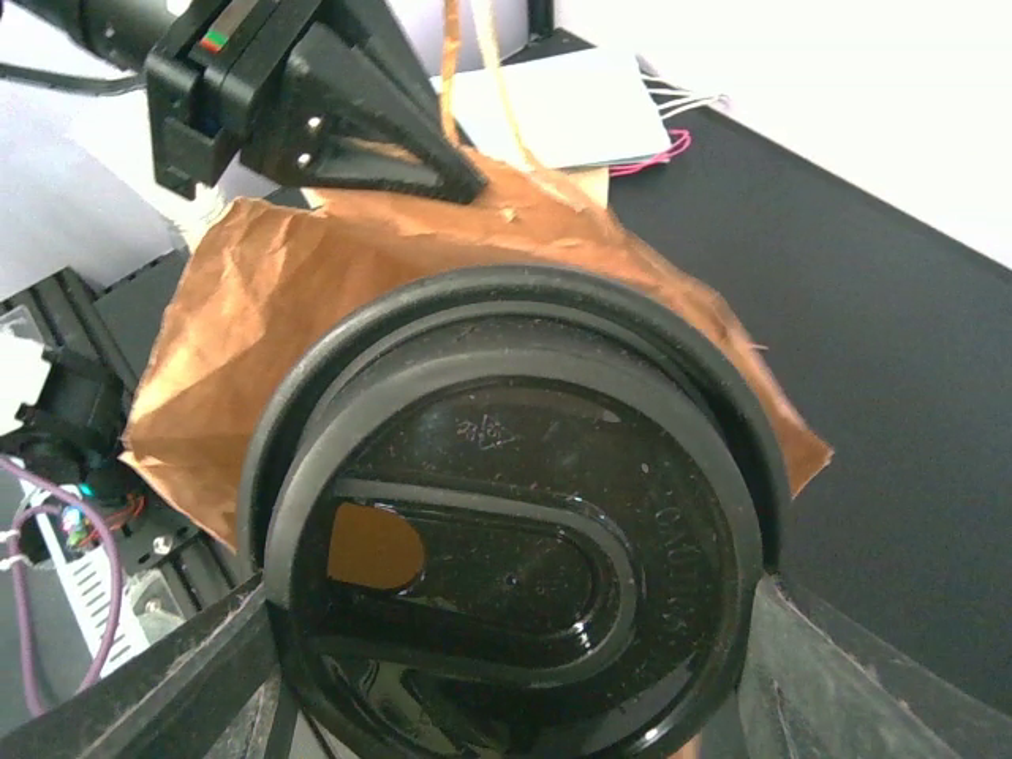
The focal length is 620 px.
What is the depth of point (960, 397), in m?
0.532
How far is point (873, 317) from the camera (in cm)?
58.3
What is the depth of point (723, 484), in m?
0.082
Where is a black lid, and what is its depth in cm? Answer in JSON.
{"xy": [539, 459], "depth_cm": 8.5}
